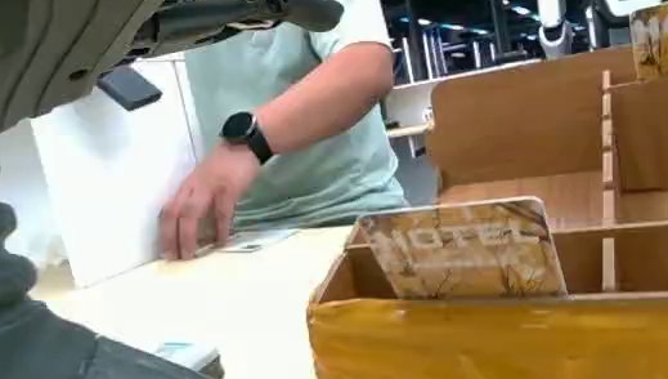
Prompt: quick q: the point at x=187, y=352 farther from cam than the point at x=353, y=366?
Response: Yes.

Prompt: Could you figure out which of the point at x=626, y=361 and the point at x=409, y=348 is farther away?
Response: The point at x=409, y=348.

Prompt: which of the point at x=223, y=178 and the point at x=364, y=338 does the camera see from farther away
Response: The point at x=223, y=178.

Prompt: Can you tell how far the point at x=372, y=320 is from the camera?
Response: ~18.5 cm.

